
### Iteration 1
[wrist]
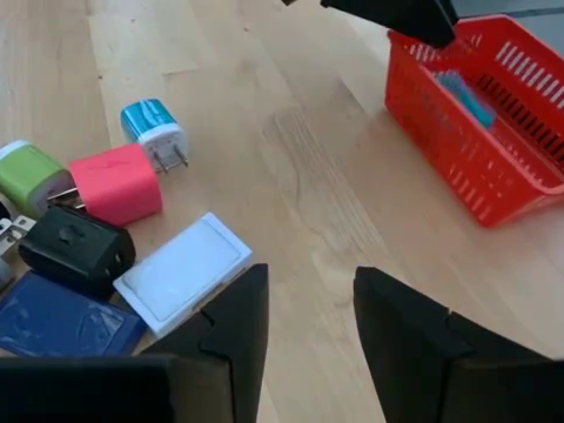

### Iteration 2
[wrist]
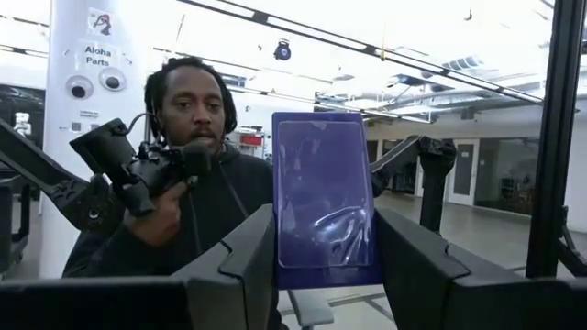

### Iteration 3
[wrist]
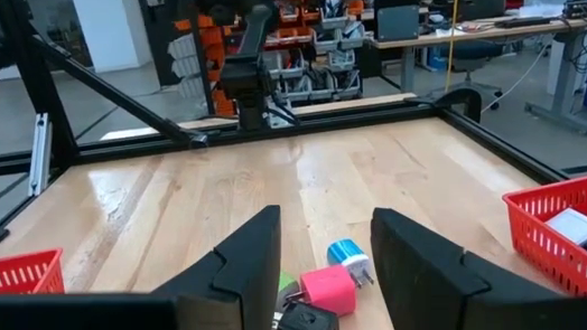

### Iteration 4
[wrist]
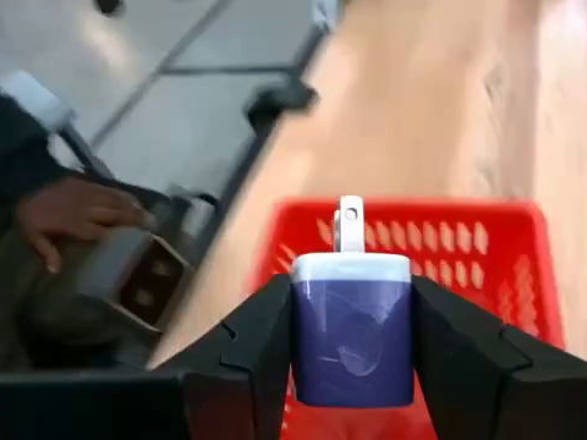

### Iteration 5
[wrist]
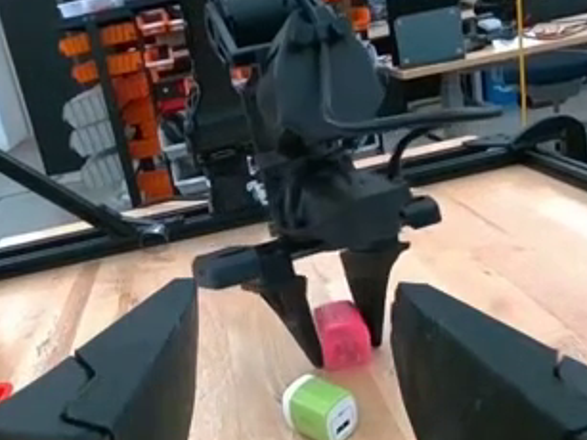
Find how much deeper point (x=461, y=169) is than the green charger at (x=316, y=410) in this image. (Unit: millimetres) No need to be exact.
413 millimetres

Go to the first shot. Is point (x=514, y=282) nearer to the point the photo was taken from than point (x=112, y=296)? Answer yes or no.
no

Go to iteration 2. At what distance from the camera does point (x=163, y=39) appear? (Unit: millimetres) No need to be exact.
3529 millimetres

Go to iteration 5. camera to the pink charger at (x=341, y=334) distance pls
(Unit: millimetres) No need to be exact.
435 millimetres

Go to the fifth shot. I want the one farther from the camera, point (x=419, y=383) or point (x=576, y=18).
point (x=576, y=18)

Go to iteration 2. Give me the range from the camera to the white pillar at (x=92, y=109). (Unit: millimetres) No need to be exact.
1137 millimetres

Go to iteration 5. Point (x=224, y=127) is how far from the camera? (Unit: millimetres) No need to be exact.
724 millimetres

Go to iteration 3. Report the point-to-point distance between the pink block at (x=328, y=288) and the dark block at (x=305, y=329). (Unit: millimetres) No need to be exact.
41 millimetres

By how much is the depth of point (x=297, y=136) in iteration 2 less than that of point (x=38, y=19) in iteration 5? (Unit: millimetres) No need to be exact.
3504 millimetres

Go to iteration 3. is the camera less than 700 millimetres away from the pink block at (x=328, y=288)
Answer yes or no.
yes

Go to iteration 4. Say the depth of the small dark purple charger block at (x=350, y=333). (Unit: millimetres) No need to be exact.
88 millimetres

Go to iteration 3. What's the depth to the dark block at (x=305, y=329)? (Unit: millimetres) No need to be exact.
265 millimetres

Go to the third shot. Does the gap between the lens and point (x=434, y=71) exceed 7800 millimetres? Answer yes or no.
no

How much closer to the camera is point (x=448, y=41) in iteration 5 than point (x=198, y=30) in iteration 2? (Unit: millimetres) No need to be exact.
1313 millimetres

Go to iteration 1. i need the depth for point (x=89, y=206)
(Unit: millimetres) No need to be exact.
187 millimetres

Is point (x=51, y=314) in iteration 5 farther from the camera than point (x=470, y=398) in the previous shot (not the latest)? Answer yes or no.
yes

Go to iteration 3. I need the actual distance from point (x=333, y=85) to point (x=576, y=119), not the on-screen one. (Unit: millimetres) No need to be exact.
1801 millimetres

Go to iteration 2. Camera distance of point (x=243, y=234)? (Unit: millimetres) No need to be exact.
81 millimetres

